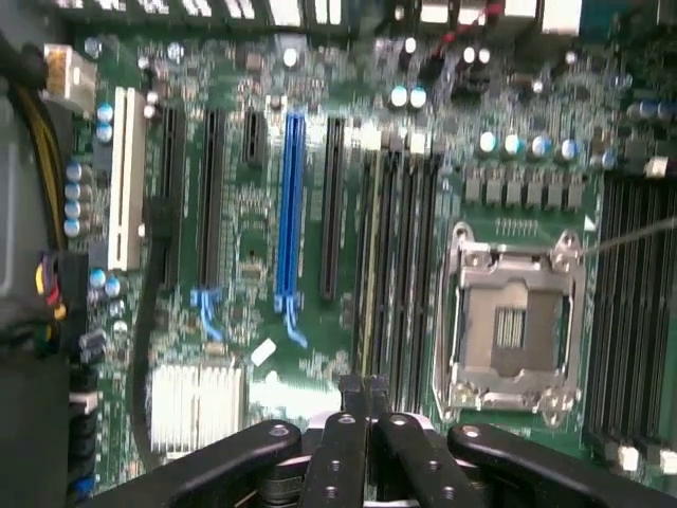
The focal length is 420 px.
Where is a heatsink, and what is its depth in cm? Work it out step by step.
Position in the image: (196, 397)
Edges: (151, 409), (244, 414)
Size in pixels = sqrt((244 - 151)**2 + (414 - 409)**2) = 93 px
Actual size ~ 4.7 cm
Depth = focal length * actual size / size in pixels = 420 * 4.7 / 93 = 21.2 cm
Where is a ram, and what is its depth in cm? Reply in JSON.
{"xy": [370, 266], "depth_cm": 21.3}
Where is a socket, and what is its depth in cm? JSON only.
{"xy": [513, 329], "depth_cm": 21.4}
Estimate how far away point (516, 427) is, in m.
0.219
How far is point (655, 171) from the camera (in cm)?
19.5
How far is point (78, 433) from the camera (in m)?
0.210
